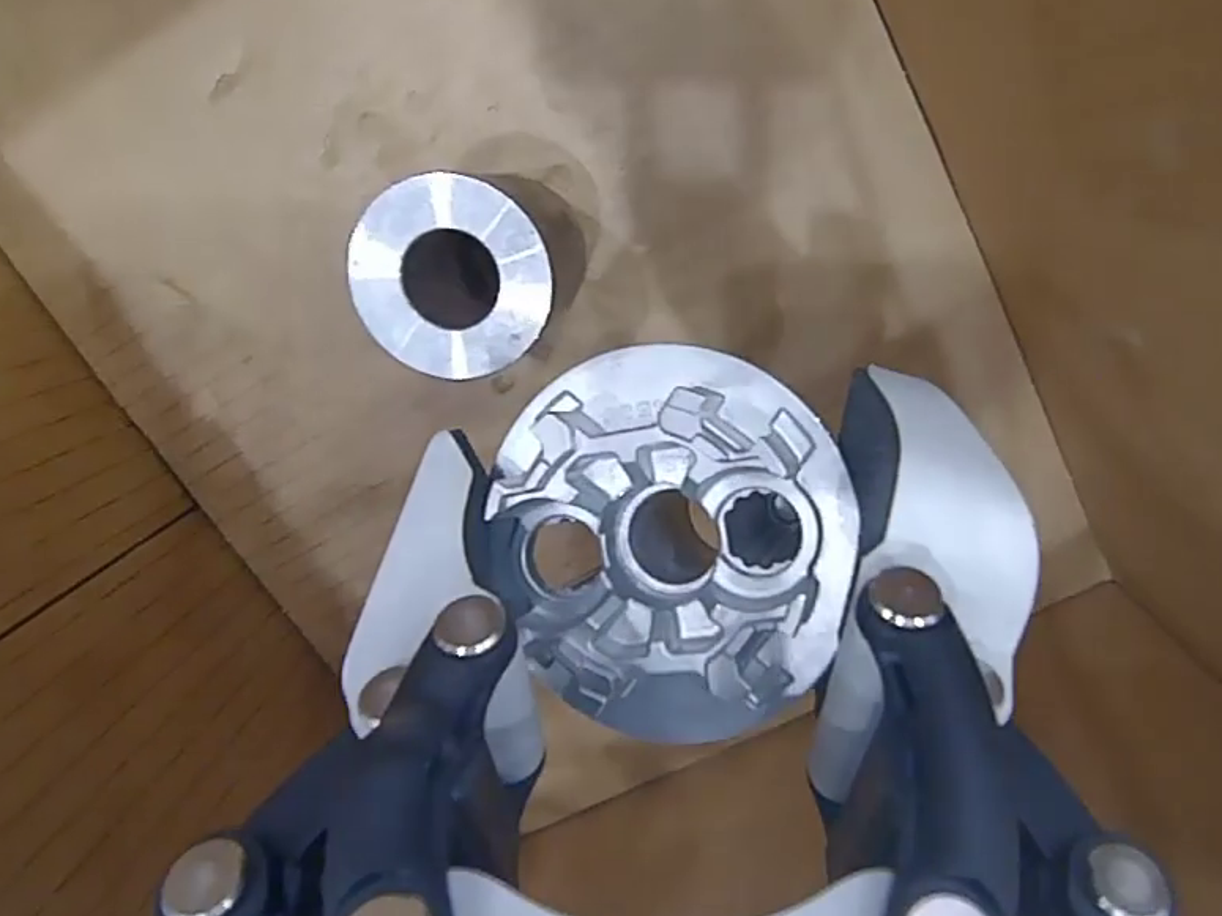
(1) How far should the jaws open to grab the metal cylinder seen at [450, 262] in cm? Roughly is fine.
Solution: 4 centimeters.
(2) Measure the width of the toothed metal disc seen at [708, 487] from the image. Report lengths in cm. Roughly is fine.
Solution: 5 centimeters.
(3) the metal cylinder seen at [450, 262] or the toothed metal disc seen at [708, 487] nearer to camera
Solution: The toothed metal disc.
